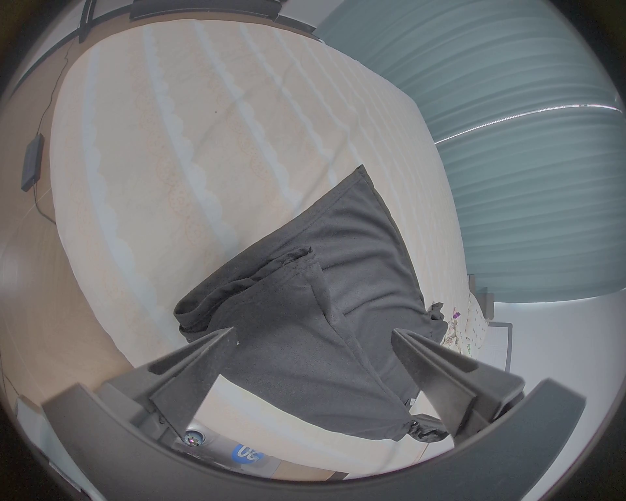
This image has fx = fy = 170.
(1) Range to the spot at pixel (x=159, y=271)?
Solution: Approximately 9.8 centimeters
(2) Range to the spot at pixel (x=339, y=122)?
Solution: Approximately 23.7 centimeters
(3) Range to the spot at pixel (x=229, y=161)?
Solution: Approximately 13.4 centimeters
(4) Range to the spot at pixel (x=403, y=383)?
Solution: Approximately 29.8 centimeters
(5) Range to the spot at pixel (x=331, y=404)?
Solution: Approximately 17.0 centimeters
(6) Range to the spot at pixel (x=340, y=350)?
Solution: Approximately 18.5 centimeters
